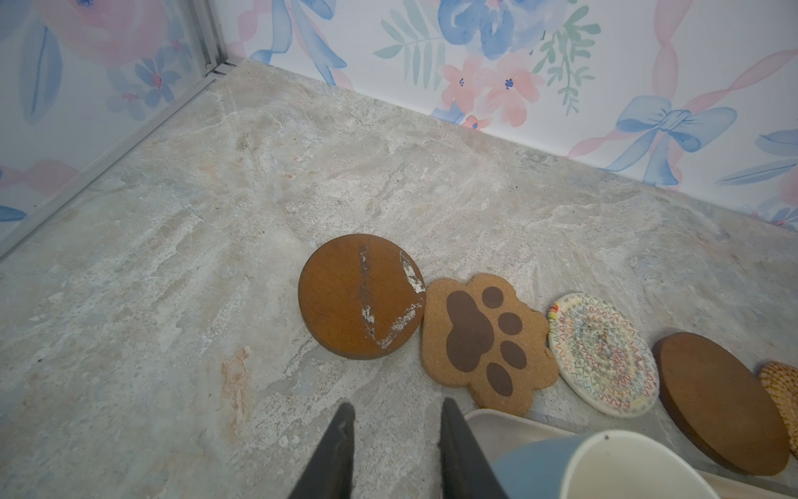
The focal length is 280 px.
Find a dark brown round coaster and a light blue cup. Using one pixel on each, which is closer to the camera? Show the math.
Dark brown round coaster: at (361, 283), depth ≈ 24.3 cm
Light blue cup: at (613, 463), depth ≈ 13.1 cm
Depths: 13.1 < 24.3
Closer: light blue cup
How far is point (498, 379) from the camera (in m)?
0.224
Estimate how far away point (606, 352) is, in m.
0.256
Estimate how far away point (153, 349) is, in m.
0.198
